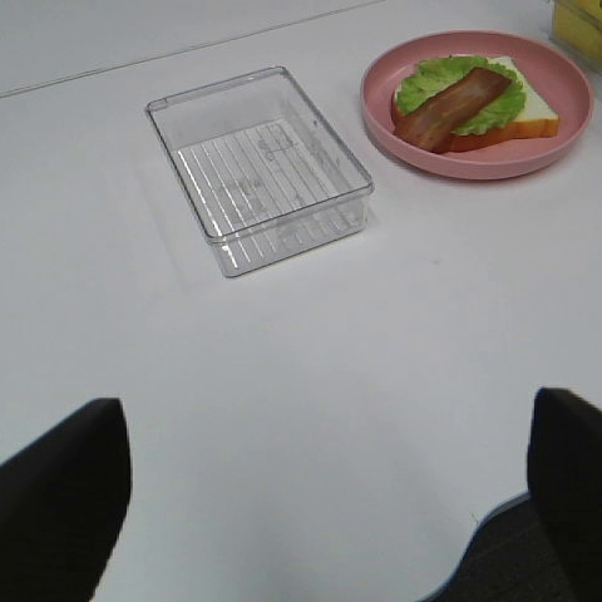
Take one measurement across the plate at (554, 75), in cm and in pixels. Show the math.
Real size: about 20.2 cm
Edges: (363, 105), (592, 105)
Apparent size = 592 - 363 = 229 px
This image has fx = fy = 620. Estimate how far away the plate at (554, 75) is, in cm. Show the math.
Distance = focal length * real size / apparent size = 620 * 20.2 / 229 = 54.7 cm
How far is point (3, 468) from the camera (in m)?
0.090
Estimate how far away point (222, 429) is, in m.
0.386
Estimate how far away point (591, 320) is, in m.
0.430
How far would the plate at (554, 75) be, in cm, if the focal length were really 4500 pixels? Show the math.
Distance = focal length * real size / apparent size = 4500 * 20.2 / 229 = 396.9 cm
